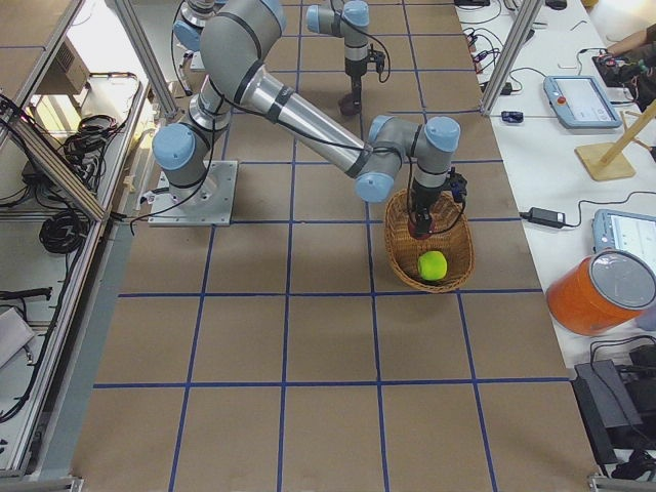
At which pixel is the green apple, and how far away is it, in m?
(433, 264), 1.005 m
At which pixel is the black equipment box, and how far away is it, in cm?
(617, 404), 90.1 cm
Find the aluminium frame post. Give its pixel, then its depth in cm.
(525, 22), 110.1 cm
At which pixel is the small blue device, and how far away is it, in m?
(506, 116), 1.494 m
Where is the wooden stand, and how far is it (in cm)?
(604, 161), 136.9 cm
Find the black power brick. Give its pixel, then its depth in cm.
(535, 214), 126.4 cm
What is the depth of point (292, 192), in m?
1.242
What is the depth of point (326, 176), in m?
1.271
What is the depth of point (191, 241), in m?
1.151
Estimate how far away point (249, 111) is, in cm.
74.5
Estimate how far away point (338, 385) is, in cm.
94.5
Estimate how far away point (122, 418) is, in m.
0.910
